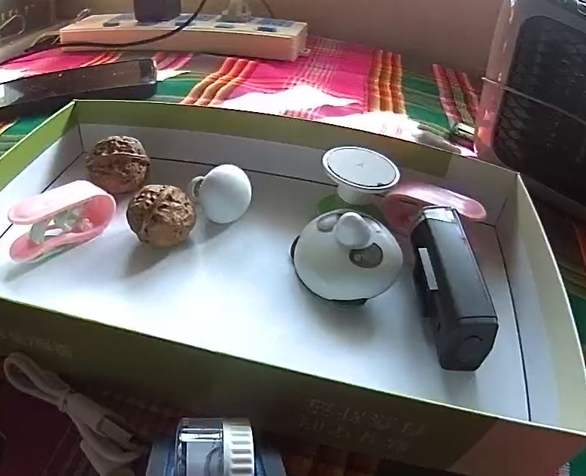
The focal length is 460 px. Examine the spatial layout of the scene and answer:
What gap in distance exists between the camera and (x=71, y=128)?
0.764ft

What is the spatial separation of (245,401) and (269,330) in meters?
0.04

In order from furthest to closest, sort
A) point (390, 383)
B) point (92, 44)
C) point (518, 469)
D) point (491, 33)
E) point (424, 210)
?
point (491, 33) > point (92, 44) > point (424, 210) > point (390, 383) > point (518, 469)

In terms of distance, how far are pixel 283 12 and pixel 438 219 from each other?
0.45 meters

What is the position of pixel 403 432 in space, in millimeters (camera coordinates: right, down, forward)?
(32, 51, 116)

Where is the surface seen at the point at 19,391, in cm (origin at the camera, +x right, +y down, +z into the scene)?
(-9.3, 5.0, 13.1)

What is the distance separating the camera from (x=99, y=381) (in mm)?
133

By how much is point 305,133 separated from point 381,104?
0.15m

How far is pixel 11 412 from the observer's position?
12.5 cm

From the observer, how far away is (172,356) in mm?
115

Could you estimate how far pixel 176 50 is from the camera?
0.42 m

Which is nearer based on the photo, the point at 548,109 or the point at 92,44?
the point at 548,109

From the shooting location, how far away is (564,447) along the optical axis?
10.9cm

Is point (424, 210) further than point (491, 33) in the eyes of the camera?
No

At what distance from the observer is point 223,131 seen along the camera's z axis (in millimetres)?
234

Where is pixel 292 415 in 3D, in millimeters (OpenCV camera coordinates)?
(1, 48, 121)

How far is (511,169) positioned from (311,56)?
0.819ft

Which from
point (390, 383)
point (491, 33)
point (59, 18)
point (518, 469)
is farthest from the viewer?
point (59, 18)

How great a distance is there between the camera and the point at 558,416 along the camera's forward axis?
4.99 inches

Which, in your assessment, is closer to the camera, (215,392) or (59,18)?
(215,392)

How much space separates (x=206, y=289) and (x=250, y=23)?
0.35 m

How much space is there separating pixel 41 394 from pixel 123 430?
0.04 meters

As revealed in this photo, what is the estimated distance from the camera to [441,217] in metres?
0.19
